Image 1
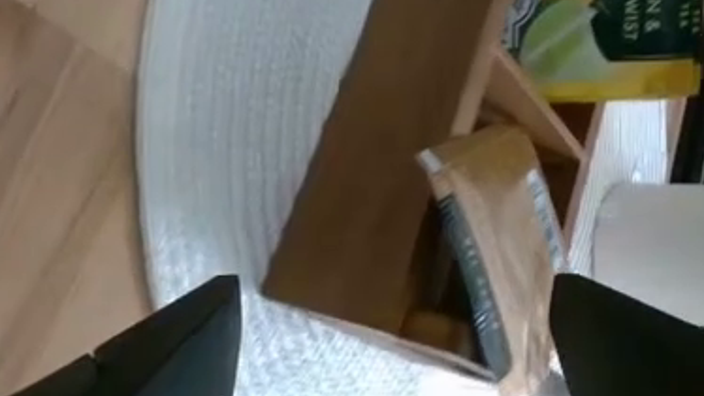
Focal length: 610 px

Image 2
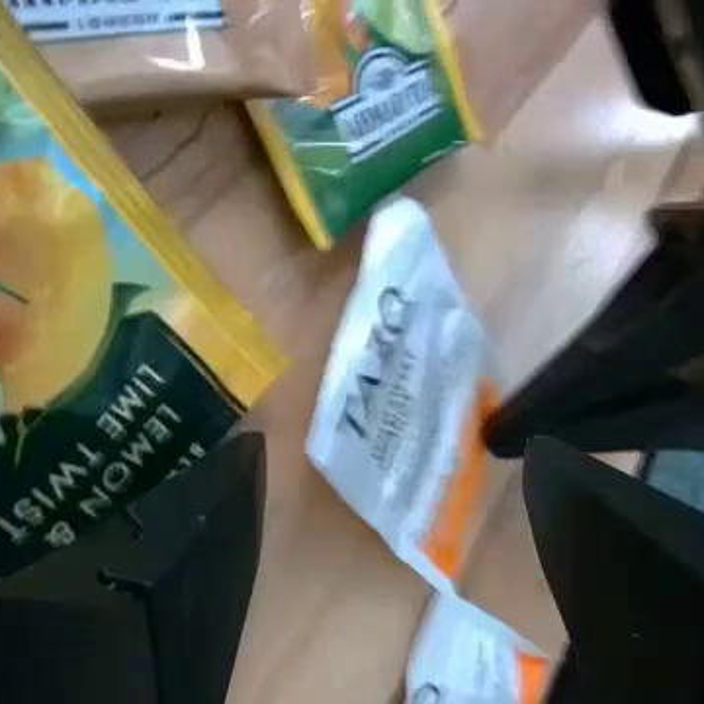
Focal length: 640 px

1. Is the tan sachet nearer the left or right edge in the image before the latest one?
Right.
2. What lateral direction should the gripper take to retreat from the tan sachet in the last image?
Right.
